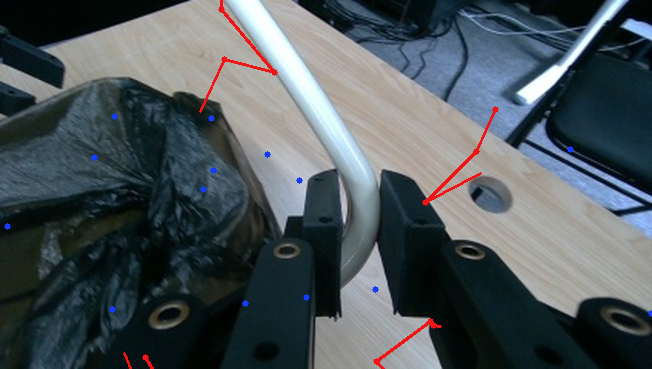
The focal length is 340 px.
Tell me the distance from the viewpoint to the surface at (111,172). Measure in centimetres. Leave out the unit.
21

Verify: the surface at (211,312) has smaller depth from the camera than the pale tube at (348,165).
yes

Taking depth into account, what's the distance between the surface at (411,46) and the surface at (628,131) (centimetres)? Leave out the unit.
105

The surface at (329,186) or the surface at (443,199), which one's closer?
surface at (329,186)

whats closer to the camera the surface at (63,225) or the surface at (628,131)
surface at (63,225)

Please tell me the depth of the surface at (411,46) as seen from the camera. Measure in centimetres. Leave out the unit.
156

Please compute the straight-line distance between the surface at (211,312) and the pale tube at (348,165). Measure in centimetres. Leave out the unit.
5

